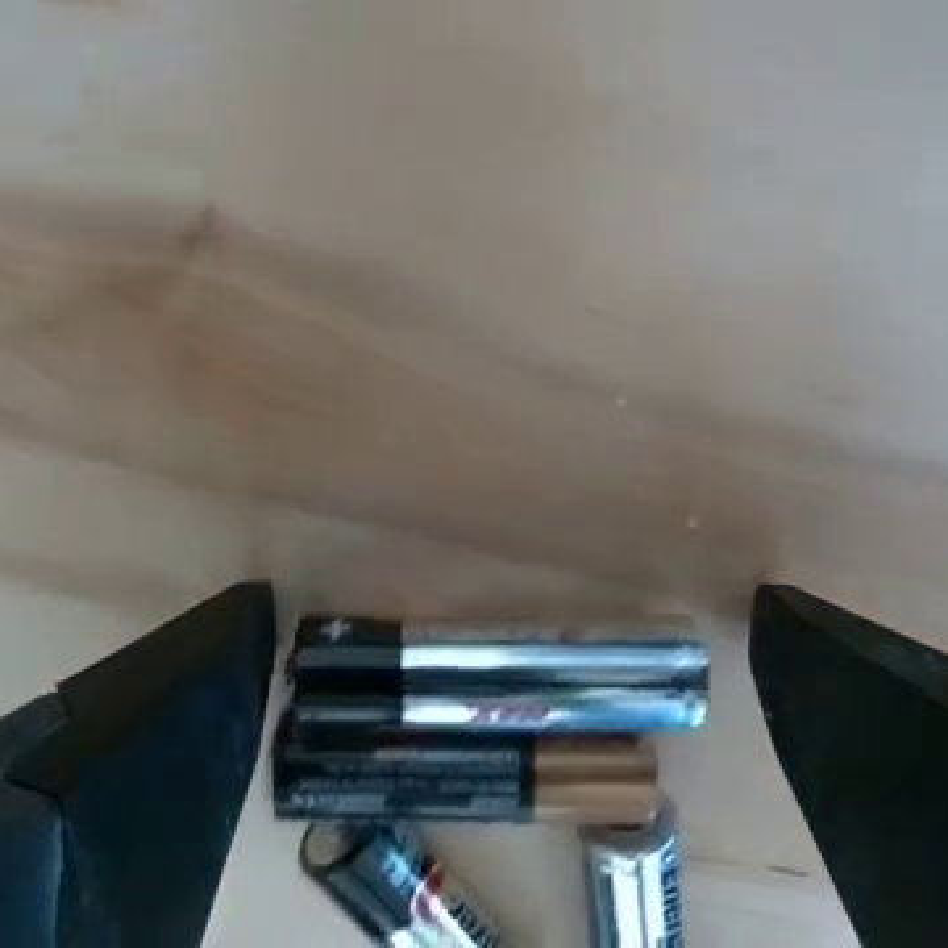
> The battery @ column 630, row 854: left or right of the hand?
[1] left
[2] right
[2]
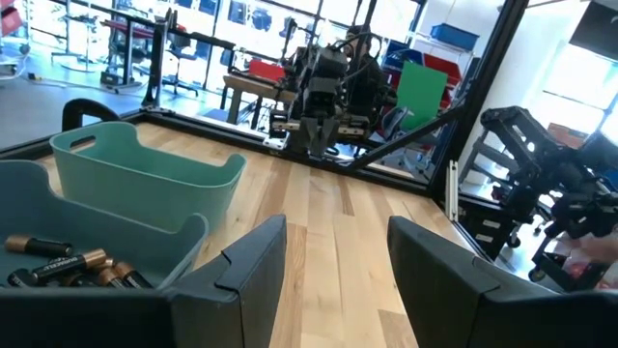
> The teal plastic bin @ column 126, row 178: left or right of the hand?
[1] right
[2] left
[2]
